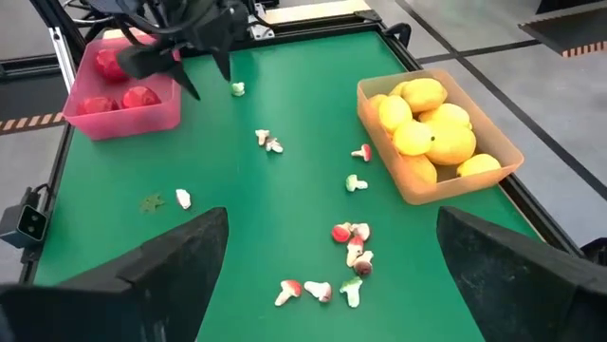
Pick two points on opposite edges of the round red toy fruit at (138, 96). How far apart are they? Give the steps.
Real span ≈ 5.7 cm
Edges: (123, 98), (155, 94)
Apparent span = √((155 - 123)² + (98 - 94)²) = 32 px
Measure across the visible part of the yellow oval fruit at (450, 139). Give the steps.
Real span ≈ 6.4 cm
Edges: (450, 124), (450, 164)
Apparent span = 164 - 124 = 40 px
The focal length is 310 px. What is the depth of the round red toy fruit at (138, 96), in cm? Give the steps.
Depth = focal length · real span / apparent span = 310 · 5.7 / 32 = 55.2 cm
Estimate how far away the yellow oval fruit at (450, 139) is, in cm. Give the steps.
Depth = focal length · real span / apparent span = 310 · 6.4 / 40 = 49.6 cm
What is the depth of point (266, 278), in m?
0.422
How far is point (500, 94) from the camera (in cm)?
207.5
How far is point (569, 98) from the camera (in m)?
2.044
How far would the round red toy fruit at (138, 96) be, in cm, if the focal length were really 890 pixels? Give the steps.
Depth = focal length · real span / apparent span = 890 · 5.7 / 32 = 158.5 cm
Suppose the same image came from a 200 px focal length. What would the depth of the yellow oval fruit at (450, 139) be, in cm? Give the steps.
Depth = focal length · real span / apparent span = 200 · 6.4 / 40 = 32.0 cm
